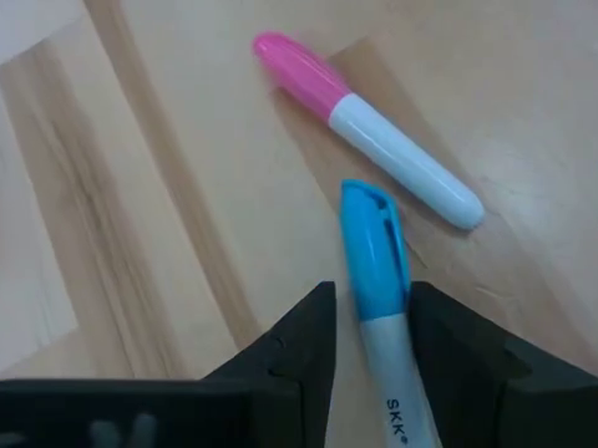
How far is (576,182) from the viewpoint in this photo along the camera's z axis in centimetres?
9.9

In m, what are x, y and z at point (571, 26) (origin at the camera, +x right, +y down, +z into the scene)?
(0.078, -0.057, 0.109)

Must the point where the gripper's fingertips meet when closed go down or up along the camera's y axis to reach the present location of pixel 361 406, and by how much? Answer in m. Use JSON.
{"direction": "down", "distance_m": 0.027}

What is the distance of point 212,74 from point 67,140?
5.4cm

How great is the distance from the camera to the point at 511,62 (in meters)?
0.111

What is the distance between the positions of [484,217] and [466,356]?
0.156 feet

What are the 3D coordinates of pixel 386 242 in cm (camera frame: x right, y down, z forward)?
(2.2, 0.5, 10.1)

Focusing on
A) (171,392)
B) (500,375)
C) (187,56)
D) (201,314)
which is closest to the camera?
(171,392)

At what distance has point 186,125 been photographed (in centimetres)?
13.3

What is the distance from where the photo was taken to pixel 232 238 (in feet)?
0.394

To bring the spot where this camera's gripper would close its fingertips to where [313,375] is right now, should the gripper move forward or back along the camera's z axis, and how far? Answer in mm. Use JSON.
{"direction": "back", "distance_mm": 41}

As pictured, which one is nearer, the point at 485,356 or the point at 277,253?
the point at 485,356

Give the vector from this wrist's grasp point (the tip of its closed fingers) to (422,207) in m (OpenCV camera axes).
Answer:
(0.013, -0.024, 0.000)

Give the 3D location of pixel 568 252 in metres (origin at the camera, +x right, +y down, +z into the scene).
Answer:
(0.068, 0.007, 0.096)

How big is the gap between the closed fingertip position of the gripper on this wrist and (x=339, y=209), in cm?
2.5

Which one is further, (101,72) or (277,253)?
(101,72)

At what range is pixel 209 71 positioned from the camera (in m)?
0.135

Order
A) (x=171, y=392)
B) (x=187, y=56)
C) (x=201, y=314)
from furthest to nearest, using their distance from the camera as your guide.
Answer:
(x=187, y=56), (x=201, y=314), (x=171, y=392)

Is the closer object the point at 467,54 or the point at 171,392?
the point at 171,392

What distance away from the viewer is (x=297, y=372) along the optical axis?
0.199ft

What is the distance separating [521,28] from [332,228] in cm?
8.1

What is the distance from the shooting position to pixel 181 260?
12.2cm

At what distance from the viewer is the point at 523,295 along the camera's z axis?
0.316 ft

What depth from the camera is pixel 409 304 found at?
10.0 cm

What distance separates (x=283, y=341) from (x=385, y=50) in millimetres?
94

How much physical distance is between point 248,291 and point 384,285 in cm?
3.9

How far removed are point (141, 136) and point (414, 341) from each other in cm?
10.6
